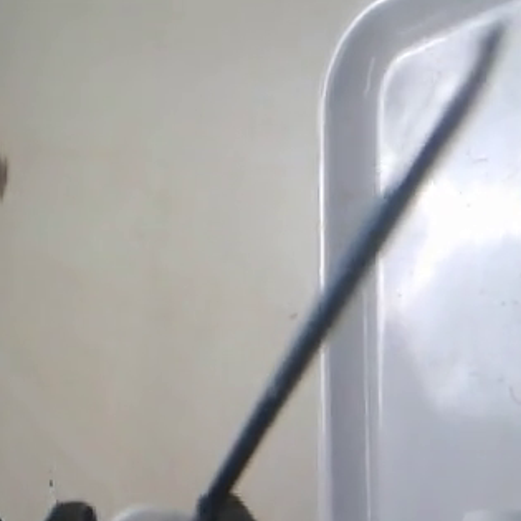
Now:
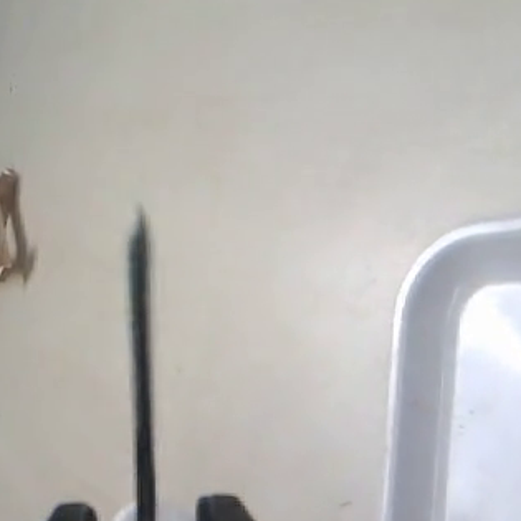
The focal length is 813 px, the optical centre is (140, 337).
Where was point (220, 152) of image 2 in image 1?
[158, 6]
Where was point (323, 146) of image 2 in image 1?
out of view
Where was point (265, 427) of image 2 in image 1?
[218, 264]
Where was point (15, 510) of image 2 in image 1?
[13, 417]
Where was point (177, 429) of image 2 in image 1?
[143, 292]
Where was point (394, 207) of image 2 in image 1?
[313, 7]
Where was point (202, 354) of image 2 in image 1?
[158, 212]
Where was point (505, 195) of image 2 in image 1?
out of view
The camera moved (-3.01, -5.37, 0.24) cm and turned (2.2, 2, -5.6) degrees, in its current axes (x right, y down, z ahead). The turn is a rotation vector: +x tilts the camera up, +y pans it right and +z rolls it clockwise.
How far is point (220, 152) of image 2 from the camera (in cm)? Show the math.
Same point in image 1: (158, 6)
Lens distortion: small
With the camera's turn undone = (158, 6) rotated by (-2.2, -2, 5.6) degrees = (160, 44)
Disparity in y = 44 − 152 = -108 px
Pixels from centre = 44 − 337 = -293 px
Depth = (focal length × move down − pixels from centre × move ahead) ÷ disparity = (813 × (-5.37) − (-293) × 0.24) ÷ (-108) = (-4365.81 − (-70.32)) ÷ (-108) = -4295.49 ÷ (-108) = 39.8 cm
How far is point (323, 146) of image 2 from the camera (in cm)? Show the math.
Same point in image 1: out of view, so can't triangulate
Depth by eye ≈ 33.7 cm
